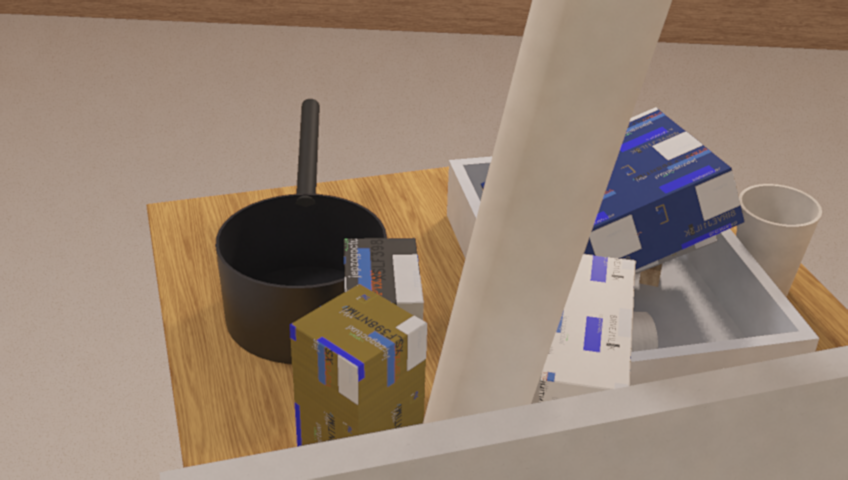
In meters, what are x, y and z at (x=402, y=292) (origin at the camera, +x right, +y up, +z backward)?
(-0.017, -0.042, -0.862)

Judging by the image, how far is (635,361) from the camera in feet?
3.140

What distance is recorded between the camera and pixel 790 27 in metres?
3.779

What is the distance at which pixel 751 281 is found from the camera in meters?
1.080

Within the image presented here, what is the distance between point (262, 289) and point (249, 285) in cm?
1.4

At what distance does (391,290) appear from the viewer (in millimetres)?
863

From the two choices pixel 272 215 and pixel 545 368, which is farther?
pixel 272 215

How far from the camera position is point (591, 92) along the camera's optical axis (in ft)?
1.516

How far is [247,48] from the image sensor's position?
145.98 inches

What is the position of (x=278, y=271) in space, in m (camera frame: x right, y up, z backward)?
(-0.159, -0.034, -1.180)

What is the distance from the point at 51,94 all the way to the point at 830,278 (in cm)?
235.1

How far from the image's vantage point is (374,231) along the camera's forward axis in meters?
1.116

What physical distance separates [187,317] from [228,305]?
76 millimetres

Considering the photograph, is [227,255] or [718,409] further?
[227,255]

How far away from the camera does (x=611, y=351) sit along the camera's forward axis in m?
0.741

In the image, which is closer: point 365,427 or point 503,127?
point 503,127

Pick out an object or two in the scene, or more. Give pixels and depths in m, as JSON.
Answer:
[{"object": "pot", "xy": [287, 254], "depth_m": 1.175}, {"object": "cup", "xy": [776, 239], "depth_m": 1.101}]

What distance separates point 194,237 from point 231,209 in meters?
0.070
